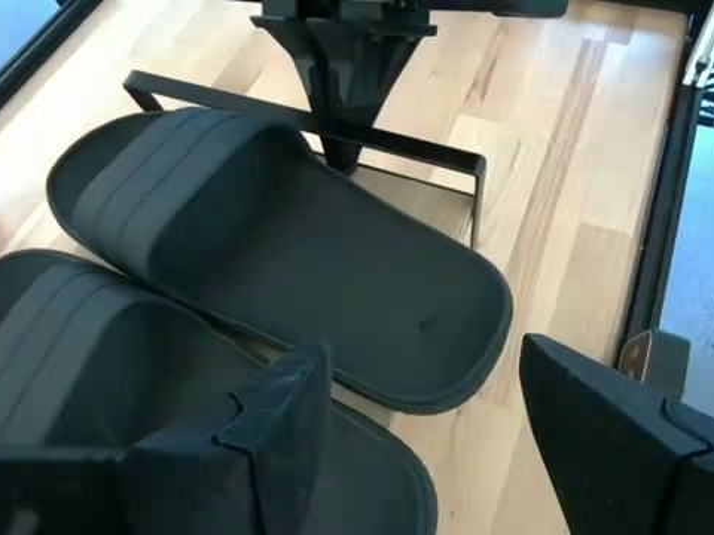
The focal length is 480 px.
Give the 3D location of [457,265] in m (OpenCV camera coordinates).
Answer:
(0.046, -0.001, 0.220)

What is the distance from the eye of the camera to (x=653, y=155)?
0.44 metres

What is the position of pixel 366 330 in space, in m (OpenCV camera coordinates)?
(0.004, 0.028, 0.213)

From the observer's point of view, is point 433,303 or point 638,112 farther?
point 638,112

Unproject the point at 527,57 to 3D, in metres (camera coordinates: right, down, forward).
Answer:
(0.184, -0.227, 0.514)

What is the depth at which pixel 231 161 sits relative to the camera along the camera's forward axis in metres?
0.23

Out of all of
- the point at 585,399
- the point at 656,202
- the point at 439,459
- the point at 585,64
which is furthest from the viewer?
the point at 585,64

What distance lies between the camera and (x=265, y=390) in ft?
0.25

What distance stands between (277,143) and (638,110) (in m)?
0.40

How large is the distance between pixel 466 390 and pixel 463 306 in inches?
1.42

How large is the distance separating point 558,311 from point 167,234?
304 mm

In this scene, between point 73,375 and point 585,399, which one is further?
point 73,375

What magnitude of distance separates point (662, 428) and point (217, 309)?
198mm

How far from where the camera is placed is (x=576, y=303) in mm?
386

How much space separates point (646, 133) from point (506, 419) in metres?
0.31

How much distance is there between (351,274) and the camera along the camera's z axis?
22.6 cm

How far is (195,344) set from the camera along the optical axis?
0.776ft

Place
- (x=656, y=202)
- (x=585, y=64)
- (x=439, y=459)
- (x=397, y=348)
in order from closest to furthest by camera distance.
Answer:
(x=397, y=348)
(x=439, y=459)
(x=656, y=202)
(x=585, y=64)

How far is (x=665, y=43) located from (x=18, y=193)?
2.304 feet

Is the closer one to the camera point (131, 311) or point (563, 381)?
point (563, 381)

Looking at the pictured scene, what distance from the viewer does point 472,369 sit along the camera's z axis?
200 millimetres

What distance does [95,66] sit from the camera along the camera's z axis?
1.936 ft

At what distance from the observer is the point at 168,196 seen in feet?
0.74
